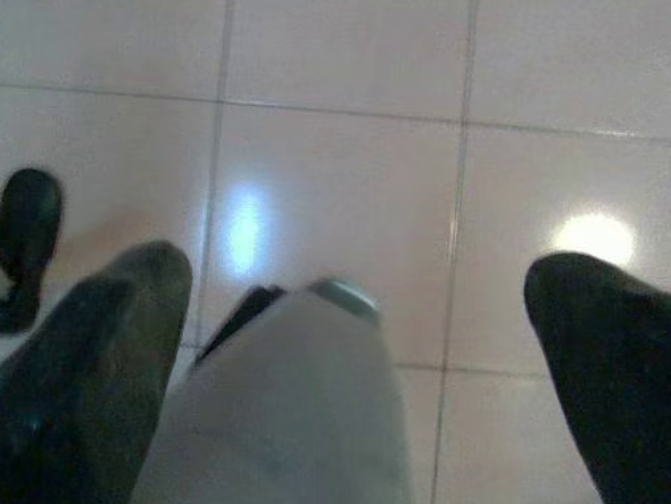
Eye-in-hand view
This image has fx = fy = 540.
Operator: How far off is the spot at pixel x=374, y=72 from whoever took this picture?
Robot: 626 mm.
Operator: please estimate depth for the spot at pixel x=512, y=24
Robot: Looks like 631 mm.
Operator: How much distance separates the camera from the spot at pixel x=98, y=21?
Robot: It's about 605 mm away.
